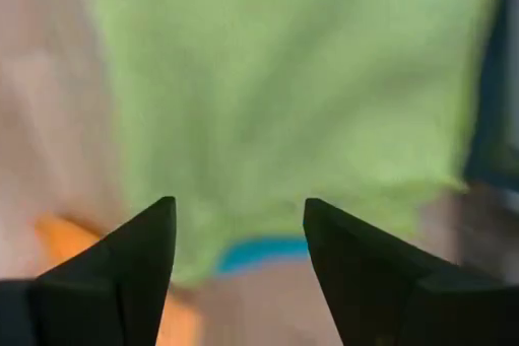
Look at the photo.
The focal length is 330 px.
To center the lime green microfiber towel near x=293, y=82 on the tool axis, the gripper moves 34 mm to the right and 34 mm up.
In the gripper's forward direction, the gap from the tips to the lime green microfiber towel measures 91 mm.
